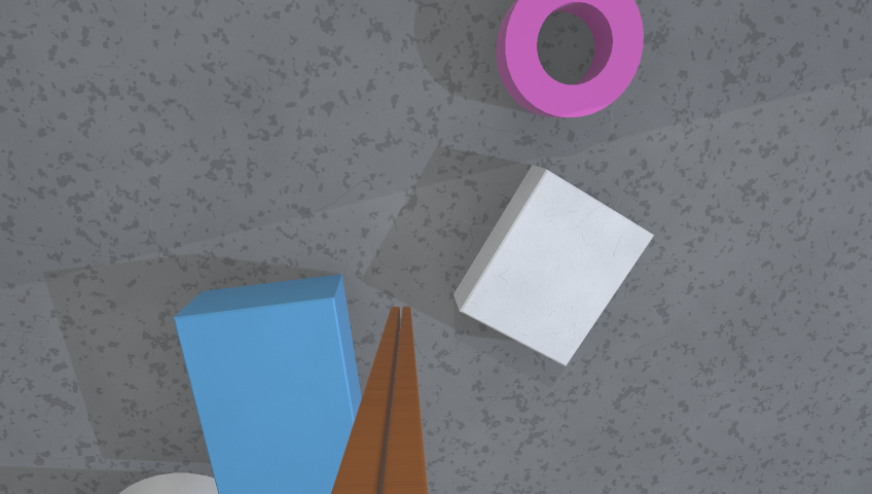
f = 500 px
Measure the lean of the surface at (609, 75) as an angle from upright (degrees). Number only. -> 90
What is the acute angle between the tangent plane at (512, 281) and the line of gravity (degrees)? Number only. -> 90
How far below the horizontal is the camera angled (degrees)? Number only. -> 75
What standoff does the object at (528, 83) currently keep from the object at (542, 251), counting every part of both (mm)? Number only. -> 22
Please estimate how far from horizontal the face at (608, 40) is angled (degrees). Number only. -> 88
